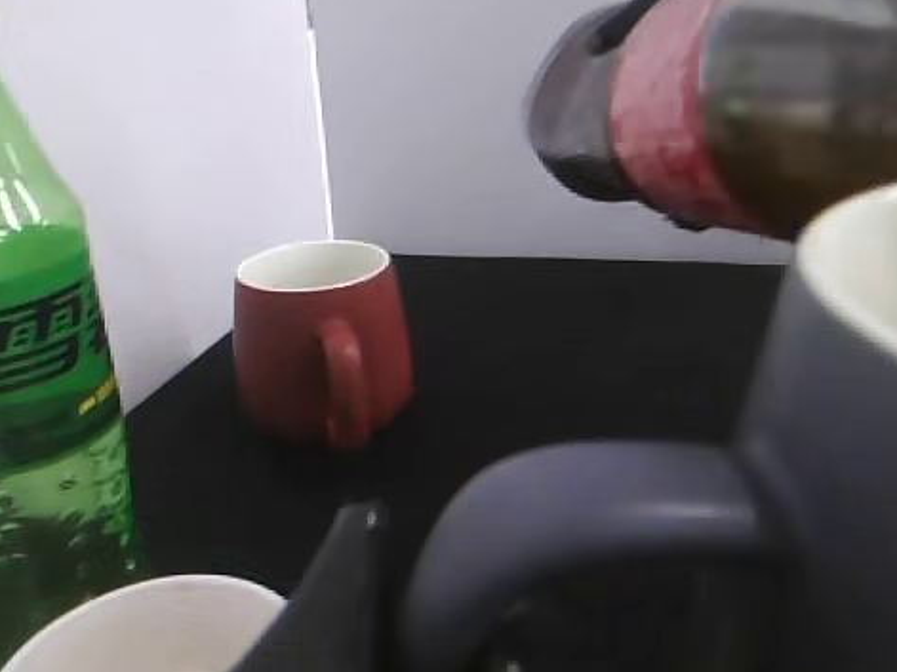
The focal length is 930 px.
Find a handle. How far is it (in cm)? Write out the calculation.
Location: (349, 423)
Edges: (340, 318), (351, 449)
Apparent size = sqrt((351 - 340)^2 + (449 - 318)^2) = 131 px
True size: about 6.0 cm
Depth = focal length * true size / apparent size = 930 * 6.0 / 131 = 42.6 cm
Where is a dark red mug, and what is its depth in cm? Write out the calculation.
Location: (320, 322)
Edges: (234, 351), (409, 340)
Apparent size = sqrt((409 - 234)^2 + (351 - 340)^2) = 175 px
True size: about 8.6 cm
Depth = focal length * true size / apparent size = 930 * 8.6 / 175 = 45.7 cm
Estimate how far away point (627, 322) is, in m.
0.561
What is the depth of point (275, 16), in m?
0.620
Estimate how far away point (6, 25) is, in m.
0.413
